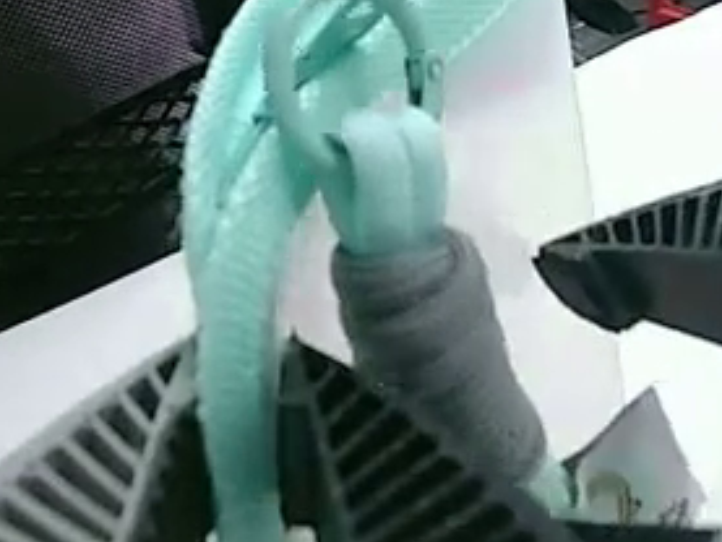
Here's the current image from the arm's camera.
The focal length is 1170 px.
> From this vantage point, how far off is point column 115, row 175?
78.6 centimetres
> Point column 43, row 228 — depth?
77.0 centimetres
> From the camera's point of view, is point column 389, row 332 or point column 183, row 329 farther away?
Point column 183, row 329
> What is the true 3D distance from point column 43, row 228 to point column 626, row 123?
44.7 centimetres
